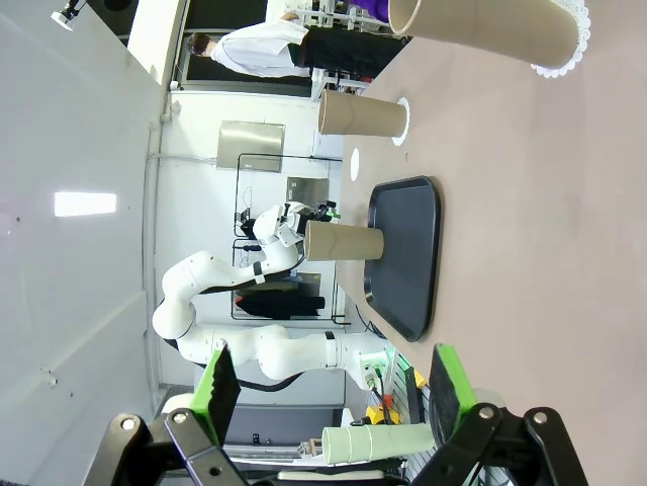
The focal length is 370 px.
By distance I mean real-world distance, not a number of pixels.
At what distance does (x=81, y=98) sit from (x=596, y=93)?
3113 millimetres

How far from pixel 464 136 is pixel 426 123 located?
0.14 metres

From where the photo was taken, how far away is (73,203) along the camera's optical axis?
230.9 centimetres

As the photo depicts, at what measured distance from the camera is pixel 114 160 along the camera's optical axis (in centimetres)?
297.4

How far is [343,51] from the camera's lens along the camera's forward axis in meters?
2.22

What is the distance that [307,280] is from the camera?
14.344 ft

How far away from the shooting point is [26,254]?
174.9cm

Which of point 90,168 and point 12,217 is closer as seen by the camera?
point 12,217

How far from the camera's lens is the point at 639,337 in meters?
0.19

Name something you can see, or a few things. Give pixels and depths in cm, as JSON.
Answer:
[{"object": "bare coaster", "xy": [355, 161], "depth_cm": 103.0}]

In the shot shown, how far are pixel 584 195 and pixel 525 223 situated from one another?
0.275 ft

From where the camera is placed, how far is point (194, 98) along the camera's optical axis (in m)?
4.14

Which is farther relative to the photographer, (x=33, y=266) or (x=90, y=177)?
(x=90, y=177)

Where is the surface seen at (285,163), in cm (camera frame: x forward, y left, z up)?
(434.7, 52.2, 108.3)

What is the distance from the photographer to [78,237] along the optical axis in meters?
2.42

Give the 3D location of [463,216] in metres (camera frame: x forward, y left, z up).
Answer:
(0.451, -0.174, 0.047)

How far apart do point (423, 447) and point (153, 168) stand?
161.68 inches

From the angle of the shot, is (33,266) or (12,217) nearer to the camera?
(12,217)
